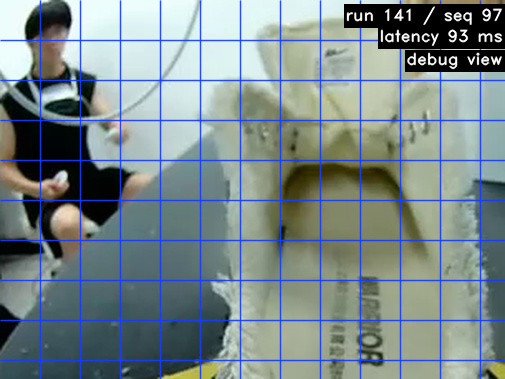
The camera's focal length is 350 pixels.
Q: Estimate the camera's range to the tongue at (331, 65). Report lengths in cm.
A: 18.8
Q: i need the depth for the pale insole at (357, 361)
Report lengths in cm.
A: 9.9
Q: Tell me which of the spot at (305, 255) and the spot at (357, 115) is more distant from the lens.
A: spot at (357, 115)
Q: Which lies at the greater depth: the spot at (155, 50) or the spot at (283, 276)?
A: spot at (155, 50)
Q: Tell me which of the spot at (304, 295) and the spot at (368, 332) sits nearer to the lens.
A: spot at (368, 332)
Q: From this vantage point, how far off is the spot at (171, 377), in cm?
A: 8.8
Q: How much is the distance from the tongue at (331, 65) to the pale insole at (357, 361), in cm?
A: 15.5
